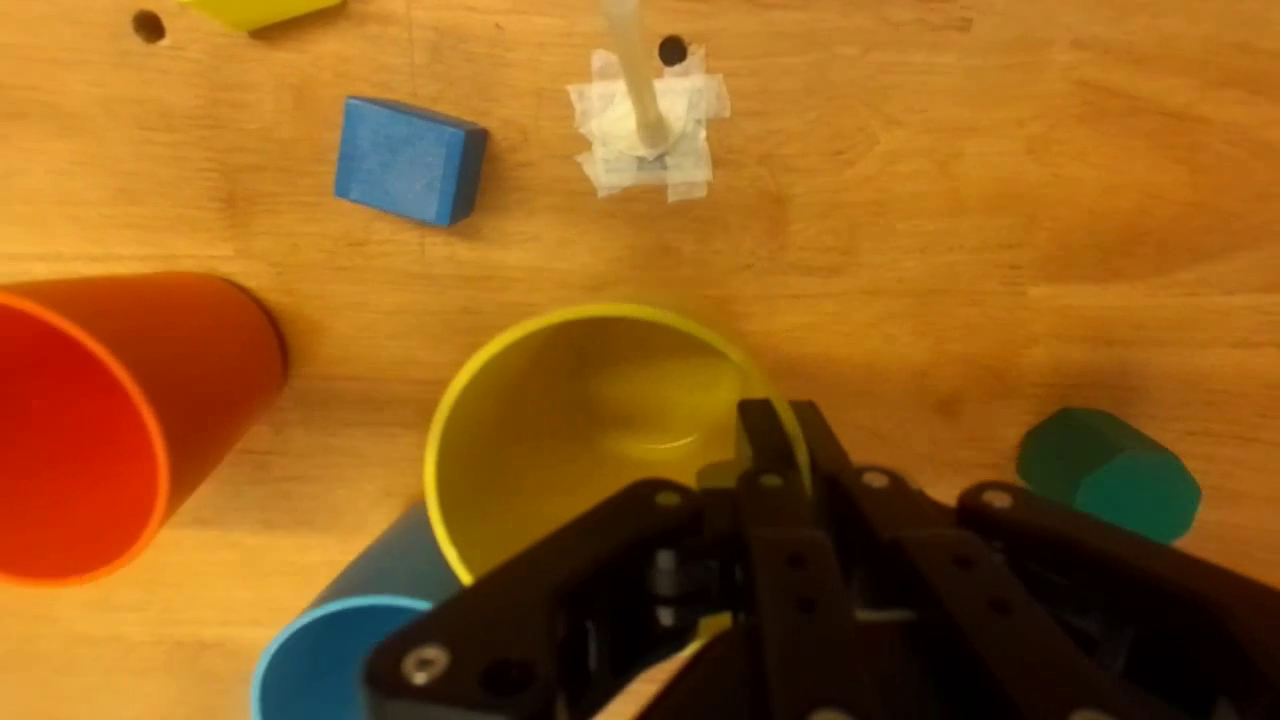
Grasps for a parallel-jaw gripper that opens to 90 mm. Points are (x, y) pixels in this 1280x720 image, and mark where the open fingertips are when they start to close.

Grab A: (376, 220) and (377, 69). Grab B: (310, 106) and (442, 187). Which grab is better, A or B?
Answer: A

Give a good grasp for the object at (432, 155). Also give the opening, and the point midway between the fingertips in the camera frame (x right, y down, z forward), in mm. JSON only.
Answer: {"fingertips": [[331, 134], [512, 184]], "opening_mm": 58, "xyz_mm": [-69, -64, 230]}

